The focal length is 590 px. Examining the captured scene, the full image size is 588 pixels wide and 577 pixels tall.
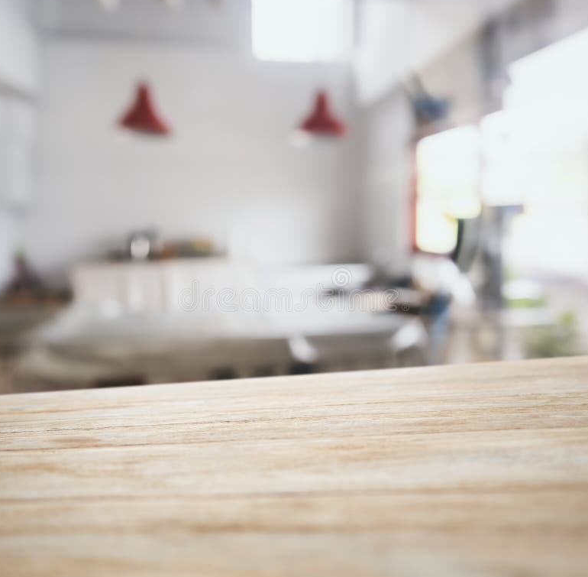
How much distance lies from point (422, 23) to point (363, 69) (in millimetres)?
1560

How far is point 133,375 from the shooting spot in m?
2.23

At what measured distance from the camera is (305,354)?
2305 millimetres

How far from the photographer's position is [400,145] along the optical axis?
5.22 m

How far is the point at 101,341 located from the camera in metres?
2.24

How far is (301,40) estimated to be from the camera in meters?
6.31

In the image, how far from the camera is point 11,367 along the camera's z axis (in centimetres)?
397

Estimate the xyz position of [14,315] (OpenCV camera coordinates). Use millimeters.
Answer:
(-2291, 219, 4812)

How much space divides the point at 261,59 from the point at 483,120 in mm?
3226

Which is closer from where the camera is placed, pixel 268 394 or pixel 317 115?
pixel 268 394

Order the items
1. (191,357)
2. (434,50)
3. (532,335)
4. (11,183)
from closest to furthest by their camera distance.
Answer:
(191,357)
(532,335)
(434,50)
(11,183)

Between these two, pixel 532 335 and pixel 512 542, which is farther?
pixel 532 335

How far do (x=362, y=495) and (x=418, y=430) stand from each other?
0.30 ft

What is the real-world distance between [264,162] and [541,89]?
3627 mm

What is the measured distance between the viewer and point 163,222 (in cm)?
627

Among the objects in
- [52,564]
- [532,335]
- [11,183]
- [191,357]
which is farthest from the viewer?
[11,183]

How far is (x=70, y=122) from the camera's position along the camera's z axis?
604cm

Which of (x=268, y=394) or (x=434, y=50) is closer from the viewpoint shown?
(x=268, y=394)

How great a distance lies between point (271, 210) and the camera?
21.0 feet

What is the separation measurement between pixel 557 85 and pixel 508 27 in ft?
2.15

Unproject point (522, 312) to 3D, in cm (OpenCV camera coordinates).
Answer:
(139, 15, 355)

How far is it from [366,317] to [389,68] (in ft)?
11.1

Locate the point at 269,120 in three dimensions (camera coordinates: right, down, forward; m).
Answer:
(-0.27, -1.81, 6.31)
